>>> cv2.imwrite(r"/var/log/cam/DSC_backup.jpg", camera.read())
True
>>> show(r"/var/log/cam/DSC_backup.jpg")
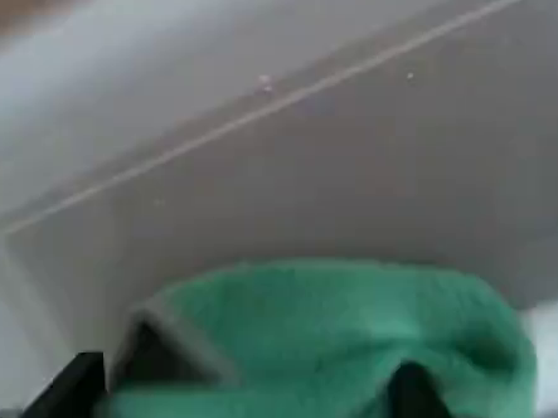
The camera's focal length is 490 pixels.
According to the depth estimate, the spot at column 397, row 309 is 0.133 m from the camera.
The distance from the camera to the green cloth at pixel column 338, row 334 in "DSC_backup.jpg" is 0.130 m.
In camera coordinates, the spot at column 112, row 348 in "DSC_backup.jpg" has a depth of 0.160 m.
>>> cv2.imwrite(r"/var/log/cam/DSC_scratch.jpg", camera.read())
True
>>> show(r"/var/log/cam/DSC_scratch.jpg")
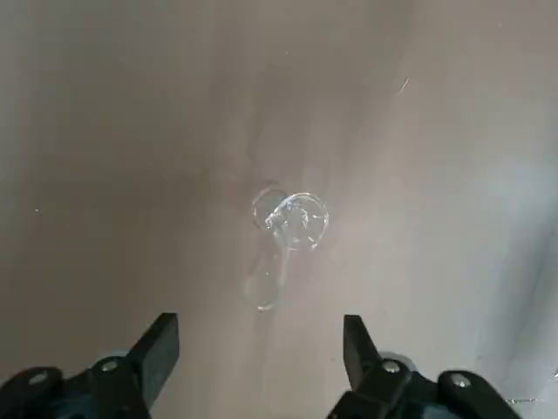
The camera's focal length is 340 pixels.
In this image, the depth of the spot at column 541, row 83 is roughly 0.424 m.
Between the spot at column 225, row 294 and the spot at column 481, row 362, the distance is 0.430 m.
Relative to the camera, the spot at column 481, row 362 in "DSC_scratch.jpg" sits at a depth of 0.508 m.
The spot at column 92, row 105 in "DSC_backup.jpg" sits 0.136 m from the camera.
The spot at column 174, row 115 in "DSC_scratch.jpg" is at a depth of 0.267 m.
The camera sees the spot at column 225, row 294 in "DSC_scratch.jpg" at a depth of 0.319 m.
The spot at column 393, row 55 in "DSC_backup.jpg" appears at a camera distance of 0.126 m.
